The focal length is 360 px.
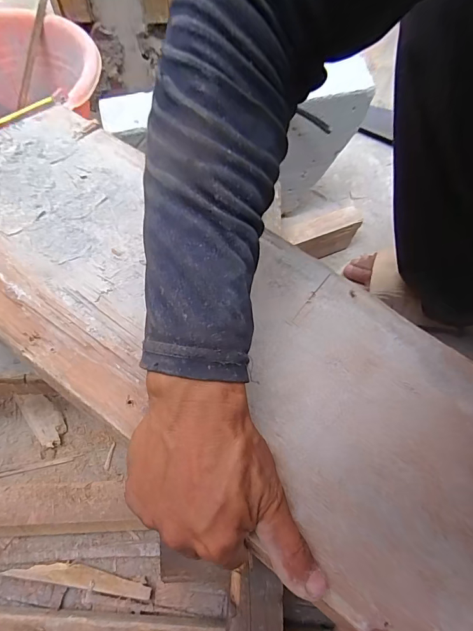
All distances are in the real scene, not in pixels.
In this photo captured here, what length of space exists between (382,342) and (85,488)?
40.0 centimetres

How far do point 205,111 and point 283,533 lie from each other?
0.24m

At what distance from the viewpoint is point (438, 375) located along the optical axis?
1.065ft

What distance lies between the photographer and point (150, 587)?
38.3 centimetres

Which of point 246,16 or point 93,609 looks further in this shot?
point 93,609

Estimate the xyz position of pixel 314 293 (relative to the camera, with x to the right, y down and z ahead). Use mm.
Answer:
(70, -11, 353)

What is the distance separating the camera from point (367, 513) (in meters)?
0.24

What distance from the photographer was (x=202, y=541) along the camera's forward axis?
179mm

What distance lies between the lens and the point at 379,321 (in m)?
0.35

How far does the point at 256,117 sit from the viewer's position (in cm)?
22.4

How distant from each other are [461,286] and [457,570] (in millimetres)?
408

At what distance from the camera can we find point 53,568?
0.38 meters

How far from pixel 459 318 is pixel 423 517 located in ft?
1.35

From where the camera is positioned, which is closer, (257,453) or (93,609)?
(257,453)

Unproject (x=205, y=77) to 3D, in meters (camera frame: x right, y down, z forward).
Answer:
(-0.018, -0.109, 0.210)

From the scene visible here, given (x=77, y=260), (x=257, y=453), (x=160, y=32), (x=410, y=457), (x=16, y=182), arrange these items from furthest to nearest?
(x=160, y=32), (x=16, y=182), (x=77, y=260), (x=410, y=457), (x=257, y=453)

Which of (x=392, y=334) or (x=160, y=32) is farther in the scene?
(x=160, y=32)

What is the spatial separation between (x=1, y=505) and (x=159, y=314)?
1.315 feet

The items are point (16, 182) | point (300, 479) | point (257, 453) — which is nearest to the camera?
point (257, 453)

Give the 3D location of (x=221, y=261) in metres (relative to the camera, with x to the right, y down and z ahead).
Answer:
(-0.010, -0.025, 0.214)

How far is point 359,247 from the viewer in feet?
2.32

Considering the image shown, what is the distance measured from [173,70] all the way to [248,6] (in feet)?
0.14

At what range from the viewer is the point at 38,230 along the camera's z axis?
0.34m
